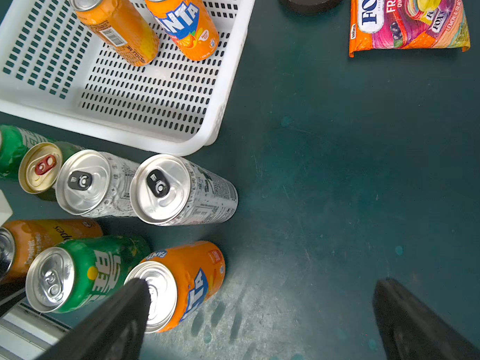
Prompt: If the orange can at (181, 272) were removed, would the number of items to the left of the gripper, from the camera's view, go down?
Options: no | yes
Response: yes

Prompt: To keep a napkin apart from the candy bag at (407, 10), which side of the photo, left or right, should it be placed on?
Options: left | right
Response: left

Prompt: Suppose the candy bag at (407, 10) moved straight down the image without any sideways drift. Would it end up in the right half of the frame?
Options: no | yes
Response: yes

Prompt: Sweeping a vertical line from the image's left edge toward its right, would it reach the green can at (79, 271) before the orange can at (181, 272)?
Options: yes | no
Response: yes

